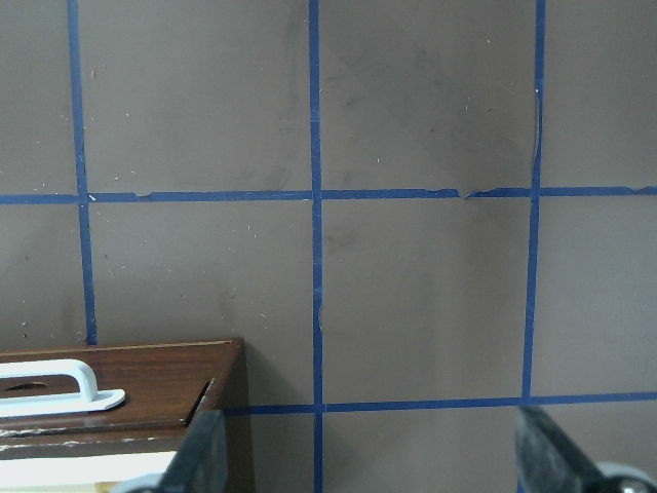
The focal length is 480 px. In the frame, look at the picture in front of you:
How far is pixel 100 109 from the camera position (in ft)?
1.586

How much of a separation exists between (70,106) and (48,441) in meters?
0.329

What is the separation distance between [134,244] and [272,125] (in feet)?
0.626

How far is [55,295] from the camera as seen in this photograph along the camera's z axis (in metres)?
0.503

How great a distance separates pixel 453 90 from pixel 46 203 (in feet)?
1.436

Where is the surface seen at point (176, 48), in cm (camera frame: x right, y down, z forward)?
(-15.5, -20.1, 48.0)

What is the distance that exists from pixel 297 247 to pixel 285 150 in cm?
10.2

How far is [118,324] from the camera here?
20.07 inches

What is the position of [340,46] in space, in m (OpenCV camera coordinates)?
(0.011, -0.206, 0.486)

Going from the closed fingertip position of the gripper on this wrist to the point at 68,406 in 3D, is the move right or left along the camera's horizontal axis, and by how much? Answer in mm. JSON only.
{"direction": "left", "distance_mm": 208}

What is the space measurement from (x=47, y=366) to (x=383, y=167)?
1.156 feet

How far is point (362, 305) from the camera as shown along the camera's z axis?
520 millimetres

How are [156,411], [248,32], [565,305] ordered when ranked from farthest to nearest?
[565,305] > [248,32] > [156,411]

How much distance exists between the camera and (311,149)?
1.632 feet

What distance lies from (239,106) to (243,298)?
20.1 centimetres

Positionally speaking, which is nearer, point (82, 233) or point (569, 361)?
point (82, 233)

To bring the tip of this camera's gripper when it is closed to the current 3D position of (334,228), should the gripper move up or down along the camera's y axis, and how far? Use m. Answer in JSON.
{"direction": "up", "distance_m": 0.079}

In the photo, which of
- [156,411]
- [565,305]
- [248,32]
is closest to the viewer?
[156,411]

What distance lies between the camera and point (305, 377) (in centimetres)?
52.7

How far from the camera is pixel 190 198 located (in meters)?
0.498

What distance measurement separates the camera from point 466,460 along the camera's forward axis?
54.7cm

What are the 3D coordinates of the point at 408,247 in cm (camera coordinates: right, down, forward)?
(8.4, -0.1, 51.4)

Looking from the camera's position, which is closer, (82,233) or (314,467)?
(82,233)

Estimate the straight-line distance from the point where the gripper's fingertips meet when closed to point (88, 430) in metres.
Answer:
0.250

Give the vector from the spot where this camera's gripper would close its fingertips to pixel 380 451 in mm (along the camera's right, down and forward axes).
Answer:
(45, 173, 380)

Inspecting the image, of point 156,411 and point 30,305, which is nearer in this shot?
point 156,411

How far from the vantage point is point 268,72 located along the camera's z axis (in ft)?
1.596
